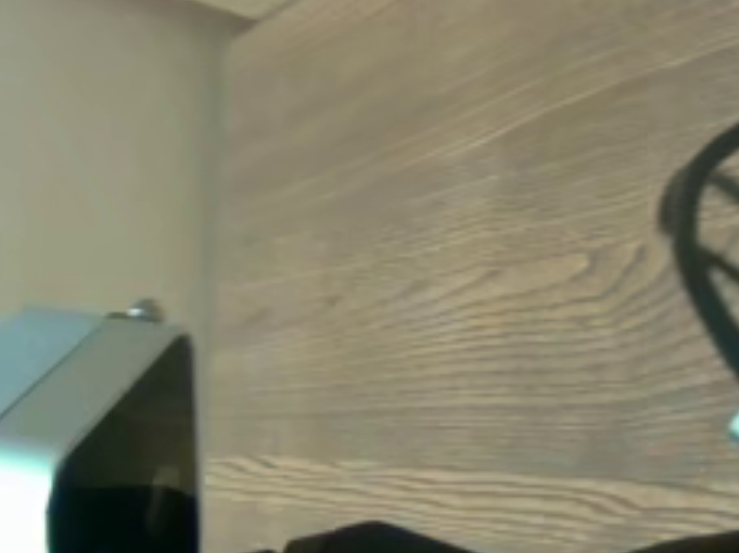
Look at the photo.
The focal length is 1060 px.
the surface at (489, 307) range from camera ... 637 millimeters.
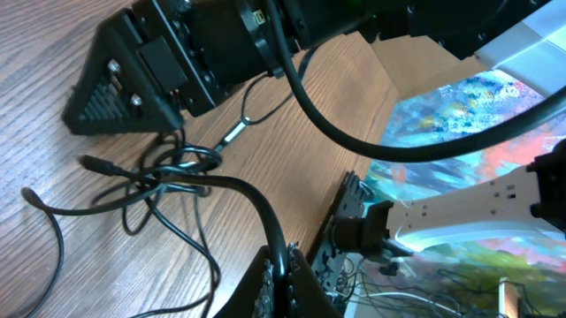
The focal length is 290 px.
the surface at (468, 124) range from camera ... 889 millimeters.
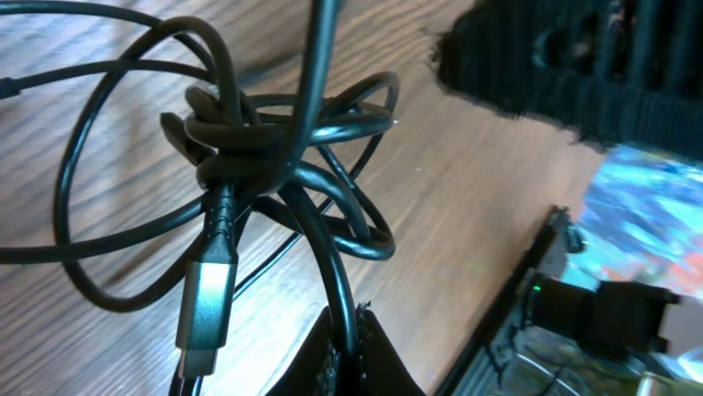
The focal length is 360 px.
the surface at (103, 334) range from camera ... 192 millimeters.
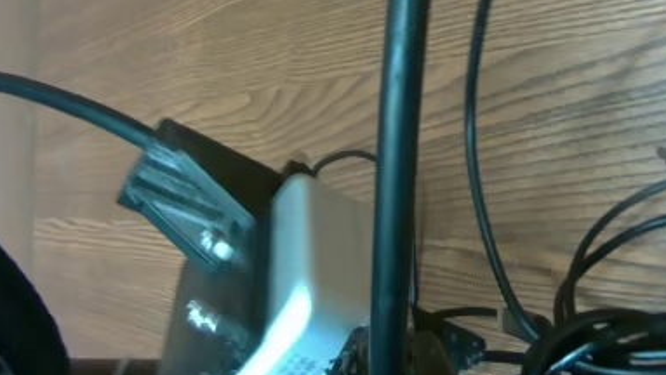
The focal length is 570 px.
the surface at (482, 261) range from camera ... 352 millimeters.
